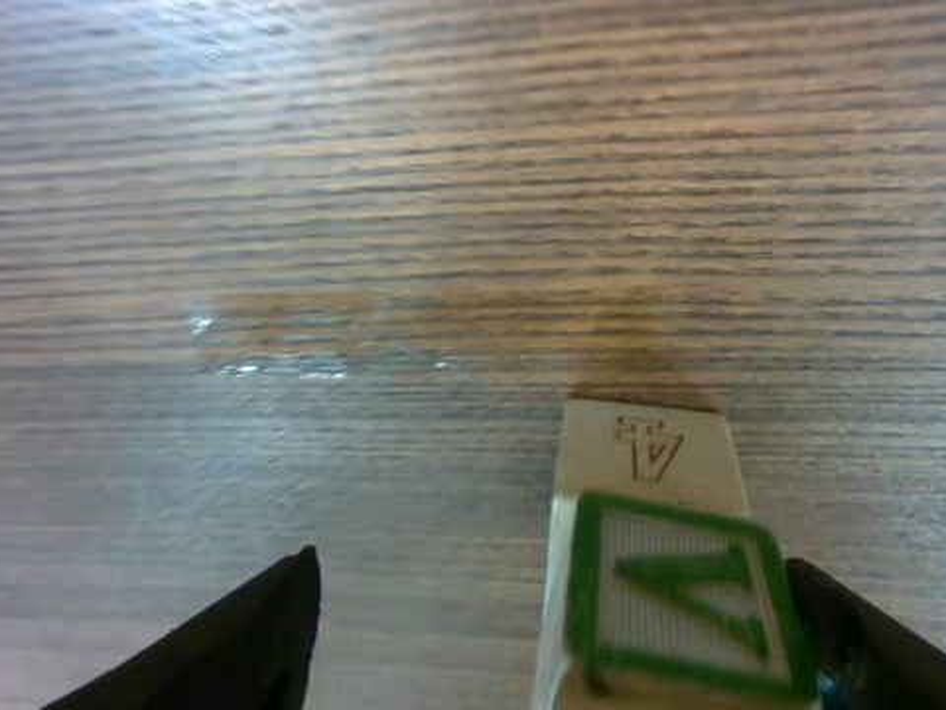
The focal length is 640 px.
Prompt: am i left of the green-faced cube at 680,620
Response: yes

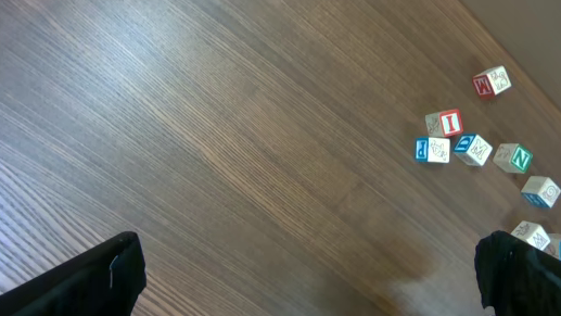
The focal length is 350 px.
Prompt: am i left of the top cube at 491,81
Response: yes

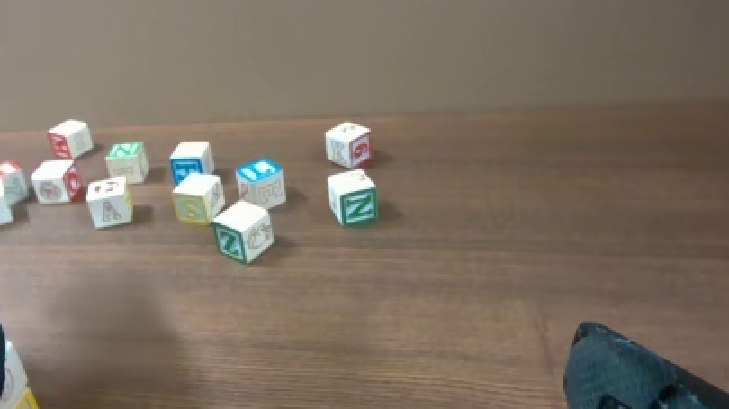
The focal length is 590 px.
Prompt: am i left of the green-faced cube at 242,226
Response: no

